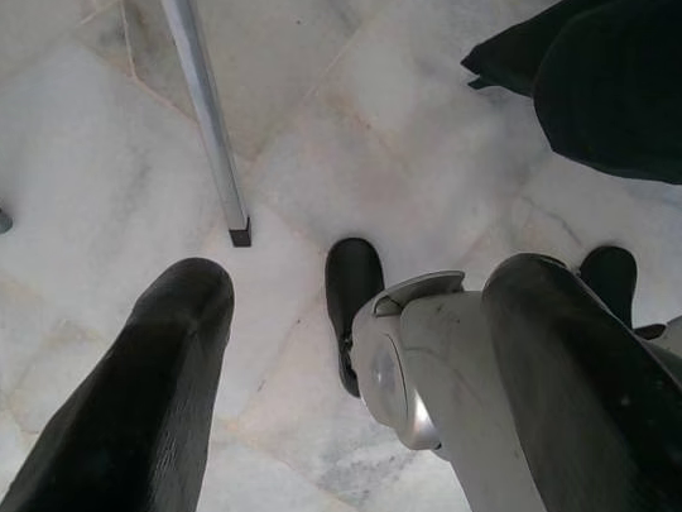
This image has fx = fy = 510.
Operator: Guess how far the surface at (x=19, y=152) is from the lens.
[1] 108.6 centimetres
[2] 201.0 centimetres
[3] 58.7 centimetres
Robot: 3
Operator: Which is closest to the camera between the surface at (x=613, y=225) and the surface at (x=534, y=454)?
[1] the surface at (x=613, y=225)
[2] the surface at (x=534, y=454)
Robot: 2
Operator: distance camera the surface at (x=195, y=197)
[1] 101.4 centimetres
[2] 21.4 centimetres
[3] 60.4 centimetres
[4] 36.0 centimetres
Robot: 3
Operator: please estimate depth for the surface at (x=287, y=320)
[1] 62.3 centimetres
[2] 106.1 centimetres
Robot: 1
Operator: What distance separates the surface at (x=307, y=137) from the camera?
[1] 115.6 centimetres
[2] 60.7 centimetres
Robot: 2
Operator: I'd like the distance from the camera to the surface at (x=394, y=338).
[1] 28.9 centimetres
[2] 57.2 centimetres
[3] 80.4 centimetres
[4] 40.7 centimetres
Robot: 1
Operator: Could you tell me how far apart the surface at (x=19, y=152) and the surface at (x=534, y=454) really are?
[1] 37.2 centimetres
[2] 66.9 centimetres
Robot: 2
Operator: Estimate the distance that separates the surface at (x=195, y=197) and the surface at (x=307, y=137).
[1] 9.2 centimetres
[2] 15.3 centimetres
Robot: 2
